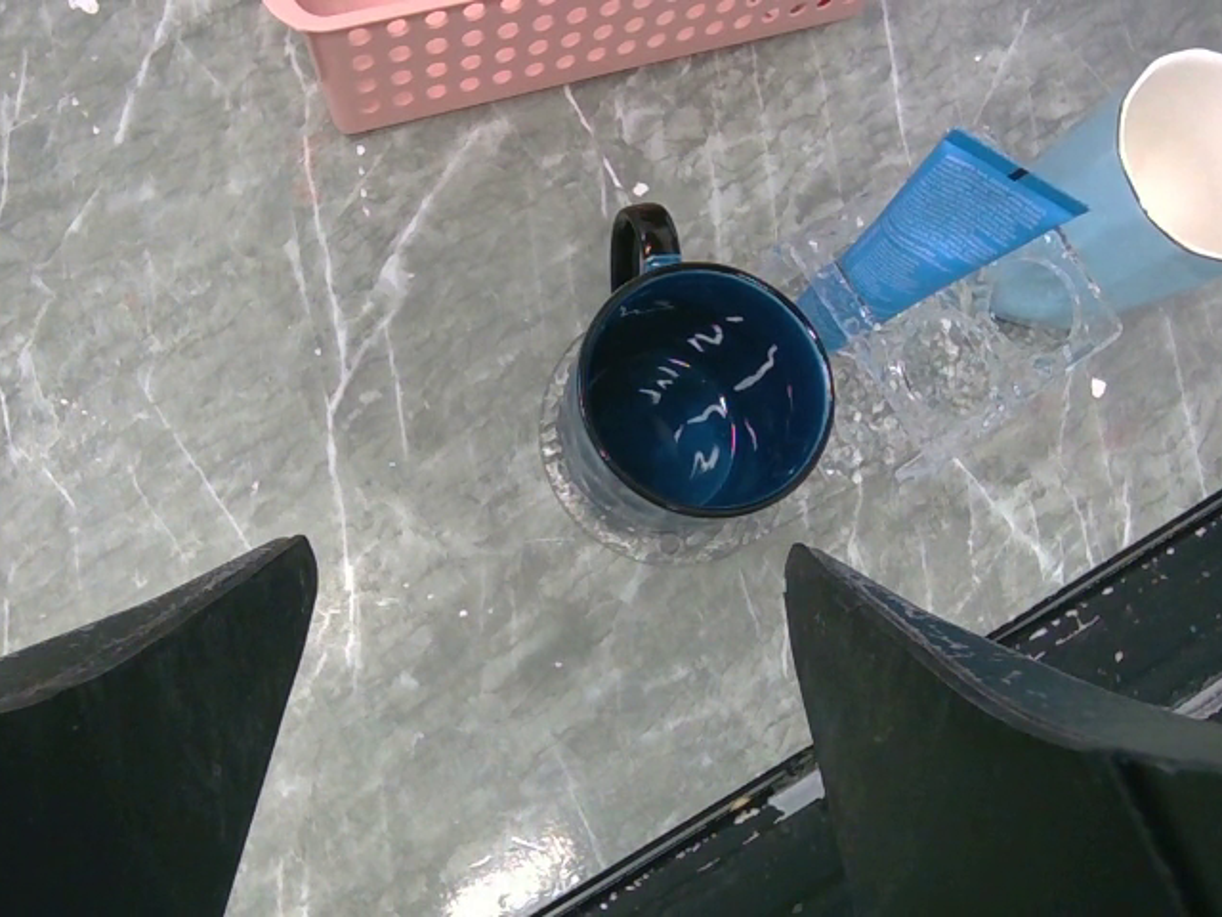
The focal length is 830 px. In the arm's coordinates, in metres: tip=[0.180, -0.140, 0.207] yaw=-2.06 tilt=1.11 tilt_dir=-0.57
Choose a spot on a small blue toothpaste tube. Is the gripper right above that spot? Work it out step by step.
Small blue toothpaste tube: pixel (972, 209)
Where the gripper would land: (485, 608)
Error right in the image ≈ 0.136 m
Error up in the image ≈ 0.115 m
Image right, in the arm's axes = (cos(yaw), sin(yaw)) = (cos(-2.06), sin(-2.06)) = (-0.470, -0.883)
Image up, in the arm's axes = (-sin(yaw), cos(yaw)) = (0.883, -0.470)
Move = error right × image right + error up × image up = 0.136 × (-0.470, -0.883) + 0.115 × (0.883, -0.470) = (0.038, -0.174) m
New position = tip + move = (0.180, -0.140) + (0.038, -0.174) = (0.218, -0.314) m
Distance to move = √(0.038² + (-0.174)²) = 0.178 m
Lined up (within 0.02 m)? 0.178 ≥ 0.02, so no
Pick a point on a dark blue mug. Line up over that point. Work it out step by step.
Dark blue mug: pixel (697, 409)
Where the gripper would land: (485, 608)
Error right in the image ≈ 0.086 m
Error up in the image ≈ 0.084 m
Image right, in the arm's axes = (cos(yaw), sin(yaw)) = (cos(-2.06), sin(-2.06)) = (-0.470, -0.883)
Image up, in the arm's axes = (-sin(yaw), cos(yaw)) = (0.883, -0.470)
Move = error right × image right + error up × image up = 0.086 × (-0.470, -0.883) + 0.084 × (0.883, -0.470) = (0.034, -0.115) m
New position = tip + move = (0.180, -0.140) + (0.034, -0.115) = (0.214, -0.255) m
Distance to move = √(0.034² + (-0.115)²) = 0.120 m
Lined up before the move (within 0.02 m)? 0.120 ≥ 0.02, so no
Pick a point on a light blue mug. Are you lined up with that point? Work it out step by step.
Light blue mug: pixel (1186, 163)
Where the gripper would land: (485, 608)
Error right in the image ≈ 0.275 m
Error up in the image ≈ 0.181 m
Image right, in the arm's axes = (cos(yaw), sin(yaw)) = (cos(-2.06), sin(-2.06)) = (-0.470, -0.883)
Image up, in the arm's axes = (-sin(yaw), cos(yaw)) = (0.883, -0.470)
Move = error right × image right + error up × image up = 0.275 × (-0.470, -0.883) + 0.181 × (0.883, -0.470) = (0.031, -0.328) m
New position = tip + move = (0.180, -0.140) + (0.031, -0.328) = (0.211, -0.468) m
Distance to move = √(0.031² + (-0.328)²) = 0.329 m
Lined up (within 0.02 m)? 0.329 ≥ 0.02, so no
